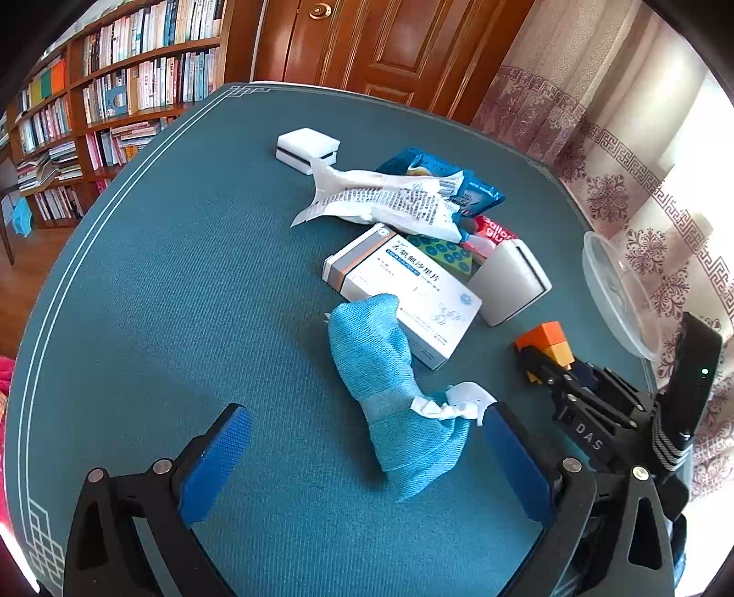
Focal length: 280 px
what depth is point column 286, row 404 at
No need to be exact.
Somewhere near 6 inches.

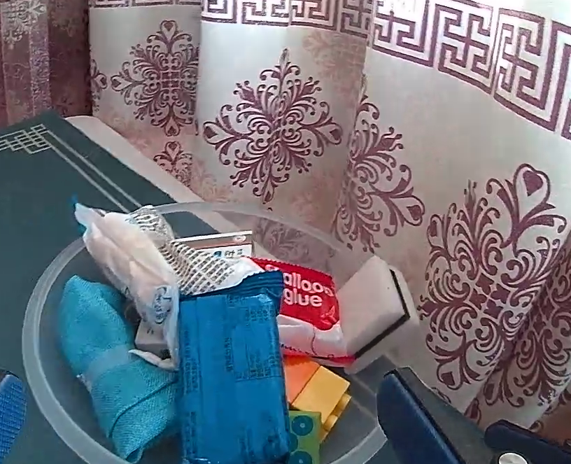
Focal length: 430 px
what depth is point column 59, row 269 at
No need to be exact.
Somewhere near 9 inches.

